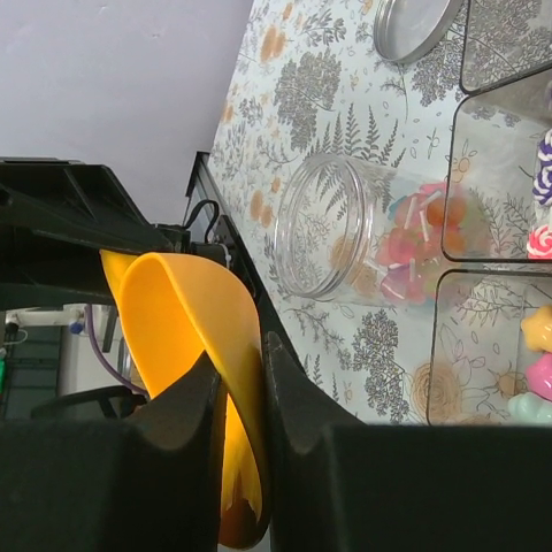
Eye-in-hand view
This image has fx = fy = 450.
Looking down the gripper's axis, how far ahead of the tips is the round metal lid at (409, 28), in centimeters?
28.8 centimeters

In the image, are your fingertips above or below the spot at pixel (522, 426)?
above

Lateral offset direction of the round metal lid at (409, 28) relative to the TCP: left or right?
right

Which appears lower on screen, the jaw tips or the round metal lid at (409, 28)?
the jaw tips

